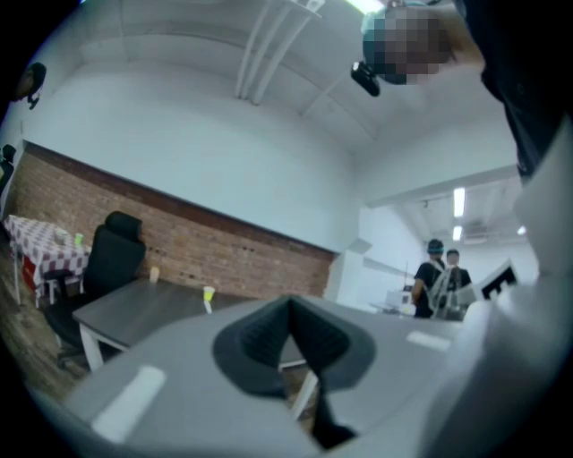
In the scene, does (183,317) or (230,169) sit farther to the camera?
(230,169)

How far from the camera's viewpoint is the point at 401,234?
268.1 cm

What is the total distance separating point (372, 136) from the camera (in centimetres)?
160.4

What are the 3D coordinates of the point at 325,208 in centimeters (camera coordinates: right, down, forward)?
(43.3, -23.6, 150.2)

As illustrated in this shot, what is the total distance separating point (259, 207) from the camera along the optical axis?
1.126m

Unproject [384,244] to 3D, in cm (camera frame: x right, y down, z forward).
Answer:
(175.5, 27.5, 214.3)

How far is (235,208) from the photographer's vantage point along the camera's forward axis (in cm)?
102.6

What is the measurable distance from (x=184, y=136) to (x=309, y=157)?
129.4 centimetres

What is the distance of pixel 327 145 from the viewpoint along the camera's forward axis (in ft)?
5.543

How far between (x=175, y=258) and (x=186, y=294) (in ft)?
1.039

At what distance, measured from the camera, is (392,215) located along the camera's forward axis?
250.7 cm

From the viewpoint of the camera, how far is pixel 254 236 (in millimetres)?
1214

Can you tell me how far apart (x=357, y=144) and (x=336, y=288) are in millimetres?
2137

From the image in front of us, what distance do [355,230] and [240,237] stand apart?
49.73 inches

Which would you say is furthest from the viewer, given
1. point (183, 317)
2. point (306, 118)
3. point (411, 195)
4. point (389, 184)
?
point (306, 118)

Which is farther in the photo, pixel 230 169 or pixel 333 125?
pixel 333 125

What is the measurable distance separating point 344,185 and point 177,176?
186.7cm

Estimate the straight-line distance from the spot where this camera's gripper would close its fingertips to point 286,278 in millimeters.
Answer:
1295

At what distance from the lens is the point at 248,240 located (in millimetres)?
1182

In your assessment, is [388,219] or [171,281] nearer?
[171,281]

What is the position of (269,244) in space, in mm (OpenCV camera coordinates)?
(-167, 145, 1277)

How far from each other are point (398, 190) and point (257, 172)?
59.06 inches

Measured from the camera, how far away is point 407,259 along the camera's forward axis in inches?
110.81

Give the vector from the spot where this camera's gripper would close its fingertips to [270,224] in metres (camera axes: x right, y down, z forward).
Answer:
(-0.151, -0.092, 1.047)

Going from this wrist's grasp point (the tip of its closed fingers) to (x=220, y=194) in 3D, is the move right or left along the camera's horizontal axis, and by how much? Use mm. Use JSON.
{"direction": "left", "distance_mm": 530}

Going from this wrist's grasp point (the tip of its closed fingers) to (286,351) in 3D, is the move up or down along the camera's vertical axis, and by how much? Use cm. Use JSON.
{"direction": "down", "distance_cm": 42.4}

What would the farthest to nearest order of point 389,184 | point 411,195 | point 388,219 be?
point 388,219, point 389,184, point 411,195
